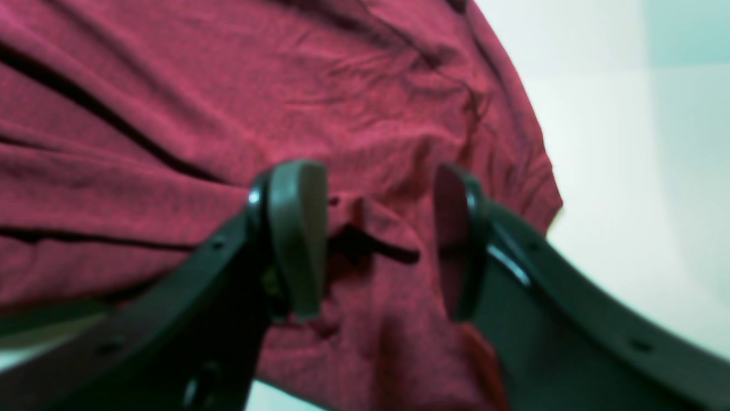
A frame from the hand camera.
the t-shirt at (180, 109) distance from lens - 20.8 cm.
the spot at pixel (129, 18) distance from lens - 22.6 cm.
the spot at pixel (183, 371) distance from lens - 6.3 cm.
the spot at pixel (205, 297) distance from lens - 6.9 cm.
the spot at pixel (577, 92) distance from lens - 23.8 cm.
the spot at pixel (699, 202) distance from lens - 22.0 cm.
